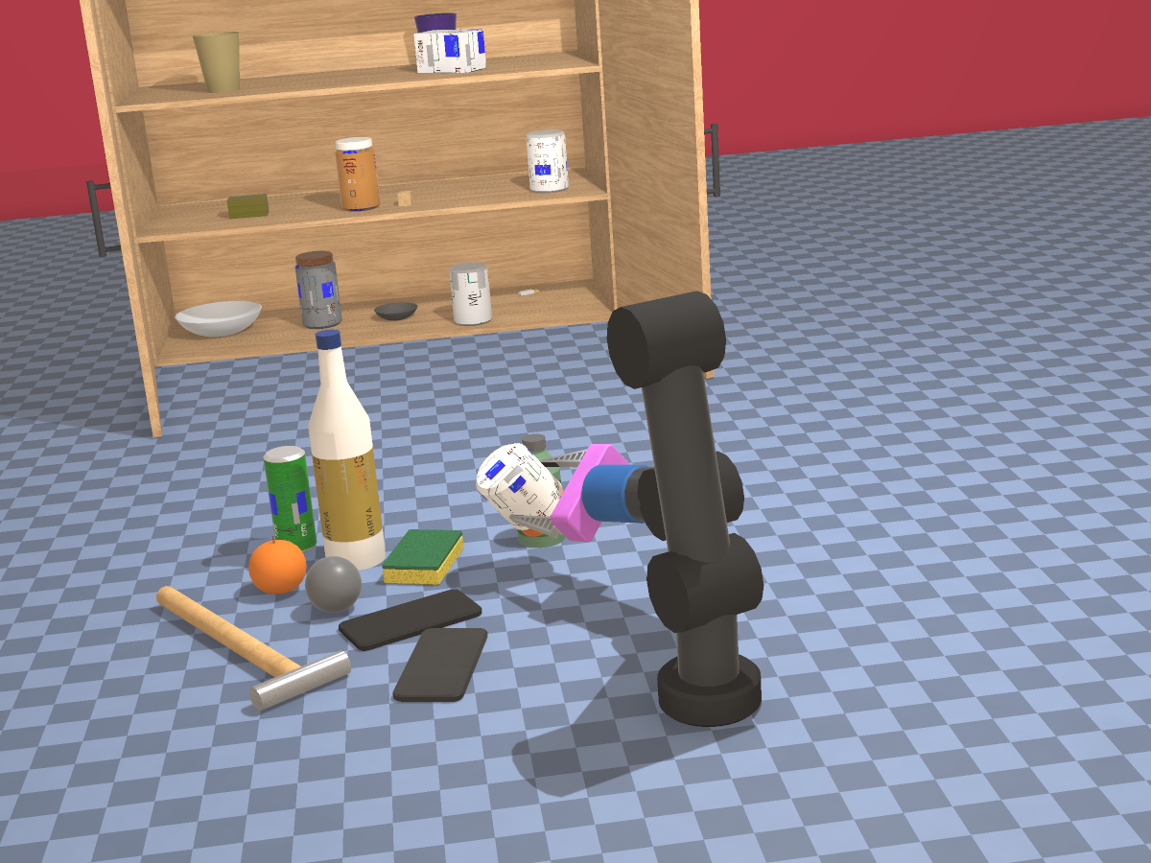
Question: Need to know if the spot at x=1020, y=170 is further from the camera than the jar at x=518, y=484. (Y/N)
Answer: Y

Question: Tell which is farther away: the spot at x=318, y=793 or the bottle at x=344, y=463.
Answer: bottle at x=344, y=463

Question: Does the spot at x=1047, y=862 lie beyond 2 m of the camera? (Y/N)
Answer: N

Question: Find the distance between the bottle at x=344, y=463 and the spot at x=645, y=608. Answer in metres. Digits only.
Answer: 0.42

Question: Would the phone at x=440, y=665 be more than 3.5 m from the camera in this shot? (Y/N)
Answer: N

